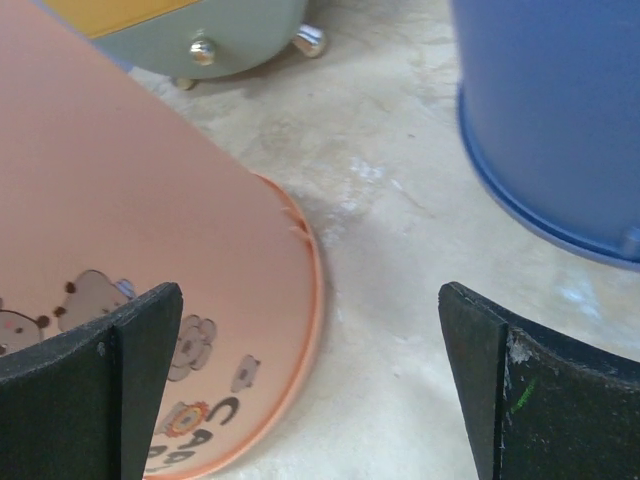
<question>I'd like the distance from the camera to pixel (20, 112).</question>
<answer>5.8 inches</answer>
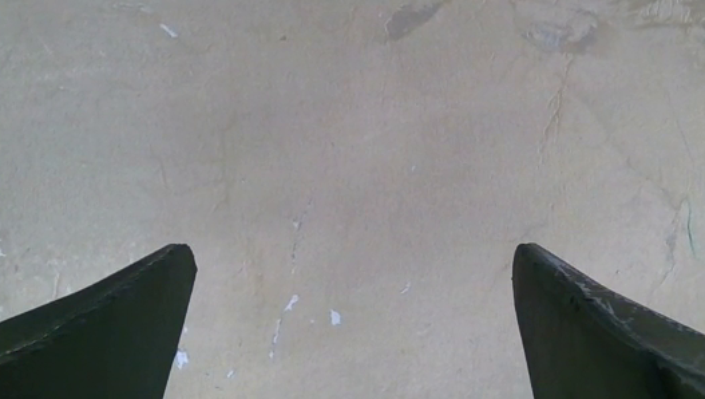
<question>I'd like the distance from the camera to pixel (79, 263).</question>
<answer>10.4 inches</answer>
